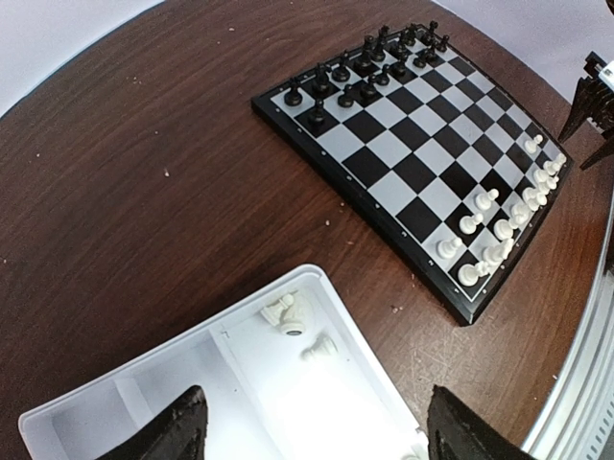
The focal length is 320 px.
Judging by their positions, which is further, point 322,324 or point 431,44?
point 431,44

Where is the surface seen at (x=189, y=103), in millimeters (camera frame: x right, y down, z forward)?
(-131, -141, 298)

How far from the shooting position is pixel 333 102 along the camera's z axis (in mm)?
293

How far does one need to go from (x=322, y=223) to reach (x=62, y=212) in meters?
0.25

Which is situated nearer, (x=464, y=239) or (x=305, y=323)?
(x=305, y=323)

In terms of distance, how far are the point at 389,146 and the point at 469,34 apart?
1.060 feet

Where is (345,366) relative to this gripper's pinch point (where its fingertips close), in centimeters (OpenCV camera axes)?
(2.1, 4.1, 13.3)

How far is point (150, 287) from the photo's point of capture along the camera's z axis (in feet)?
0.77

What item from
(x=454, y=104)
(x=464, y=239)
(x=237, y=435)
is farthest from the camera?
(x=454, y=104)

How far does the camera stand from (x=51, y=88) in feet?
0.97

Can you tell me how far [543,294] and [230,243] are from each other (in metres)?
0.30

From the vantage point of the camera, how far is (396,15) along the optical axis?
0.40 m

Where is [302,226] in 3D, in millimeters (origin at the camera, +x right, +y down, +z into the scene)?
(-11, -10, 264)

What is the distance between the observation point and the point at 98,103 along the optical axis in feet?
0.95

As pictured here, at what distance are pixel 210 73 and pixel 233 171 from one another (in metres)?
0.14

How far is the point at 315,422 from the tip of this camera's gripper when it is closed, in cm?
14.2

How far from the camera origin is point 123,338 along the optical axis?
217 mm

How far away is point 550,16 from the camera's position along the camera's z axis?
329 mm

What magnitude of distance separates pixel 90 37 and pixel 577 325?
2.401ft

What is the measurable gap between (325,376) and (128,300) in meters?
0.17

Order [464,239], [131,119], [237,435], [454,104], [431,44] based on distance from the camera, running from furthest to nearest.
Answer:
[431,44] > [454,104] > [131,119] > [464,239] > [237,435]

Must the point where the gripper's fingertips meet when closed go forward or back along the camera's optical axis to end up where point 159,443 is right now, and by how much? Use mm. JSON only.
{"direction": "back", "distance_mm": 32}

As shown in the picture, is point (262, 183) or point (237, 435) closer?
point (237, 435)

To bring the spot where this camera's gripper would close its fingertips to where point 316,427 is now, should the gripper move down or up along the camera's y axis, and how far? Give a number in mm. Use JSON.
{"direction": "down", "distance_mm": 85}

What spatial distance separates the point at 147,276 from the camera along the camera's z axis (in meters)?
0.24

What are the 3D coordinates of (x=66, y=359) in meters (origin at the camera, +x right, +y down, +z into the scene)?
(-0.209, 0.101, 0.203)

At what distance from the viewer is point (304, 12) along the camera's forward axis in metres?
0.37
